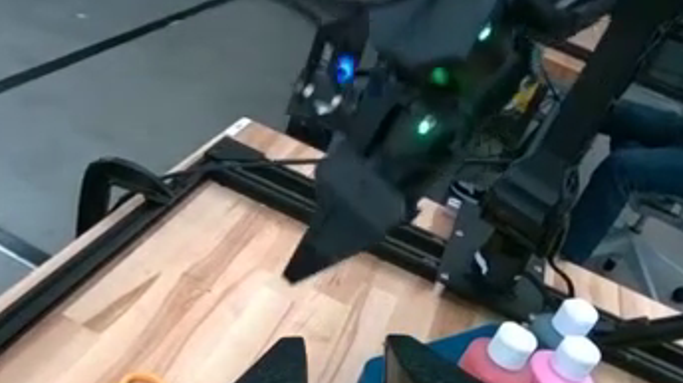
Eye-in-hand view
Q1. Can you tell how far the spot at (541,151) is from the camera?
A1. 0.679 metres

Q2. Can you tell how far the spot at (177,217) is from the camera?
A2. 0.715 metres

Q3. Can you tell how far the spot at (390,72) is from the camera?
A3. 0.374 metres

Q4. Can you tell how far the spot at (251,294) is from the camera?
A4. 0.645 metres

